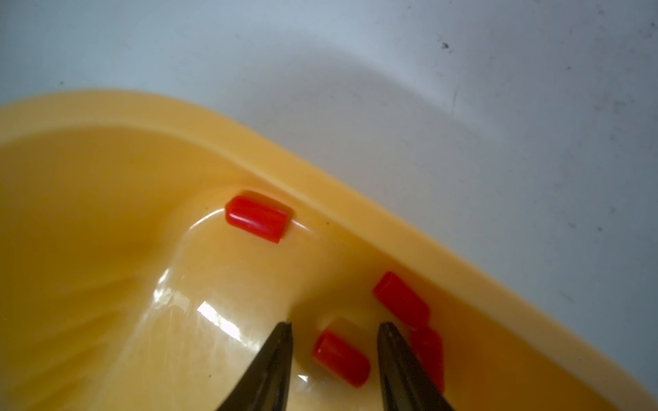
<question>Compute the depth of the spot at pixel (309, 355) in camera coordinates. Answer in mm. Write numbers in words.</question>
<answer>ninety-seven millimetres</answer>
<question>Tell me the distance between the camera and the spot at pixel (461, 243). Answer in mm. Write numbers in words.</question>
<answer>one hundred four millimetres</answer>
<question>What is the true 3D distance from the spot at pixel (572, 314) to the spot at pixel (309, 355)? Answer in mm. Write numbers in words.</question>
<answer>one hundred nineteen millimetres</answer>
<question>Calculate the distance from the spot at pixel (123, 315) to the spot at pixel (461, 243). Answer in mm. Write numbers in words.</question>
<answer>one hundred forty-eight millimetres</answer>
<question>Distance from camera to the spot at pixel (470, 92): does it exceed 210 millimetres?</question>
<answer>no</answer>
